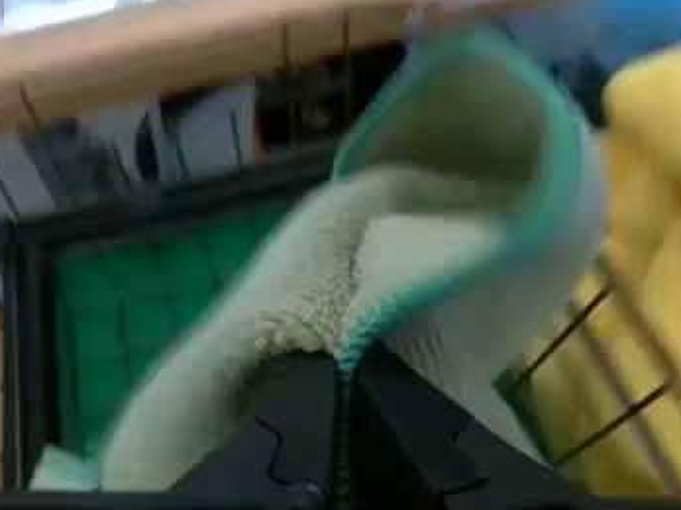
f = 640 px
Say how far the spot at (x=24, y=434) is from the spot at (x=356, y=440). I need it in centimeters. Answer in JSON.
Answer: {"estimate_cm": 23.1}
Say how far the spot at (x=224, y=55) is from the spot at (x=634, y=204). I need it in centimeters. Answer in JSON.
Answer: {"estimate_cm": 25.0}
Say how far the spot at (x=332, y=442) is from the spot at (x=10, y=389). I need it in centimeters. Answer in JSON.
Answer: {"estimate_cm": 25.1}
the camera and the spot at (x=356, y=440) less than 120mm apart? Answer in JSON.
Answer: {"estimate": true}
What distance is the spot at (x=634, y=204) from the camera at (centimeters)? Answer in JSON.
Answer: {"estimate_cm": 26.9}
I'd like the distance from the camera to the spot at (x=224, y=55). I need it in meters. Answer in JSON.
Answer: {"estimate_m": 0.393}
